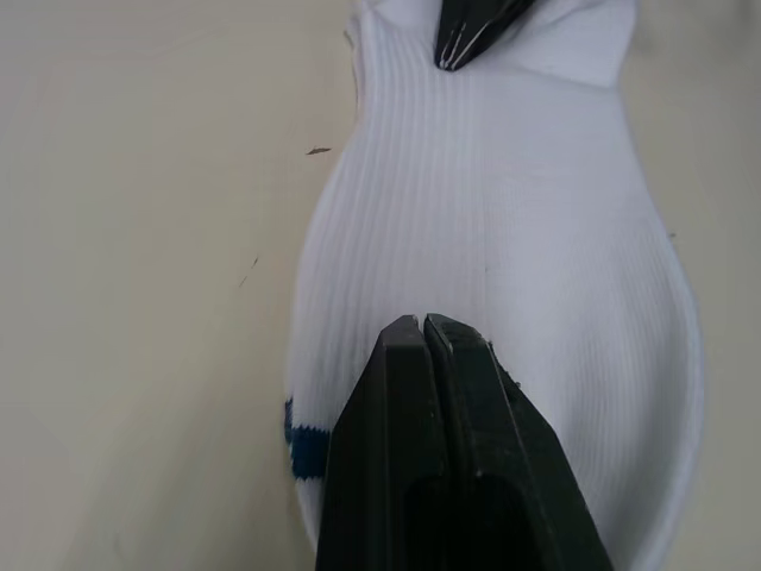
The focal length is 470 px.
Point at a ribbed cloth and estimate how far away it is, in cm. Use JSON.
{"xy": [484, 202], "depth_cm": 12.3}
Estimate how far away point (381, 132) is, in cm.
13.2
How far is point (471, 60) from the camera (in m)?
0.15
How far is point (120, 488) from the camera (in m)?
0.09
